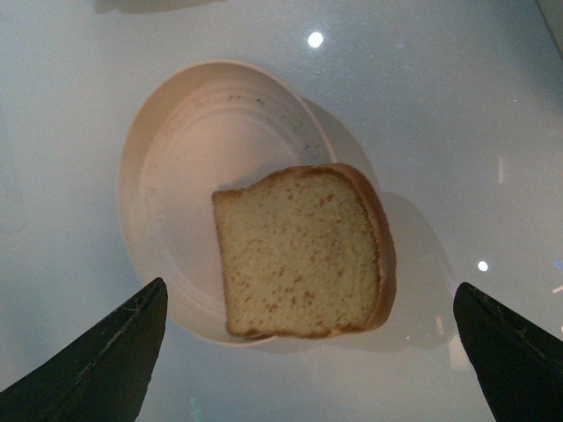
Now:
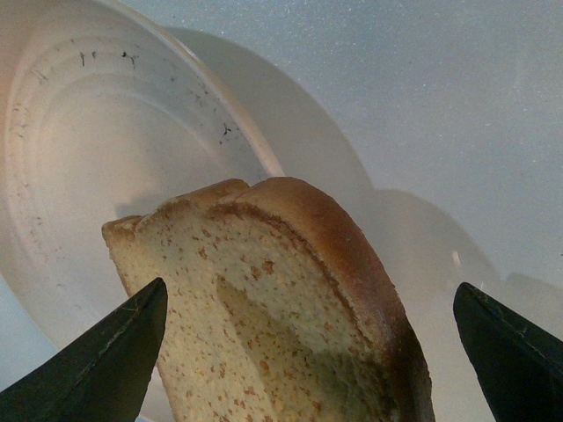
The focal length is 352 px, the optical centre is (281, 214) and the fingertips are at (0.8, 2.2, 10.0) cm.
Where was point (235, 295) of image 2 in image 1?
[305, 218]
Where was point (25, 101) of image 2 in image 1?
[181, 115]
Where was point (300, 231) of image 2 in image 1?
[349, 178]
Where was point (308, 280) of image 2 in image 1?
[349, 200]
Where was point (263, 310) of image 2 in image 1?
[320, 223]
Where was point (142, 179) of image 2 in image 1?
[243, 169]
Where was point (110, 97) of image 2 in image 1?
[239, 120]
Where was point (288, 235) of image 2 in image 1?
[343, 180]
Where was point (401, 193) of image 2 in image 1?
[395, 195]
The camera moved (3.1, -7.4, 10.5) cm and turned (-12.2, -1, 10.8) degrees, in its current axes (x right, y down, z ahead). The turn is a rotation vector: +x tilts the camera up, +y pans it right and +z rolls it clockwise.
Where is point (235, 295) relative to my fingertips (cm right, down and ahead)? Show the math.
Match in image 1: (305, 218)
Lens distortion: small
With the camera's turn undone = (305, 218) rotated by (12.2, 1, -10.8) degrees = (305, 137)
Parallax in y = 137 - 295 = -158 px
Pixels from centre = 137 - 214 = -77 px
Depth = (focal length × move down - pixels from centre × move ahead) / parallax = (352 × (-7.4) - (-77) × 10.5) / (-158) = (-2604.8 - (-808.5)) / (-158) = -1796.3 / (-158) = 11.4 cm
Right of the camera = (x - centre x) × depth / focal length = (235 - 281) × 11.4 / 352 = -1.5 cm
Down from the camera = (y - centre y) × depth / focal length = (295 - 214) × 11.4 / 352 = 2.6 cm
From the fingertips = (right, down, depth) - fingertips = (-1.5, 2.6, 11.4) - (0.8, 2.2, 10.0) = (-2.3, 0.4, 1.4) cm
Between the fingers? maybe
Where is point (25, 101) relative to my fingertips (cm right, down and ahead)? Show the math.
Match in image 1: (181, 115)
Lens distortion: small
With the camera's turn undone = (181, 115) rotated by (12.2, 1, -10.8) degrees = (154, 51)
Parallax in x = 154 - 25 = 129 px
Pixels from centre = 154 - 281 = -127 px
Depth = (focal length × move right - pixels from centre × move ahead) / parallax = (352 × 3.1 - (-127) × 10.5) / 129 = (1091.2 - (-1333.5)) / 129 = 2424.7 / 129 = 18.8 cm
Right of the camera ≈ -13.9 cm
Down from the camera ≈ -6.1 cm
From the fingertips = (right, down, depth) - fingertips = (-13.9, -6.1, 18.8) - (0.8, 2.2, 10.0) = (-14.7, -8.3, 8.8) cm
Between the fingers? no
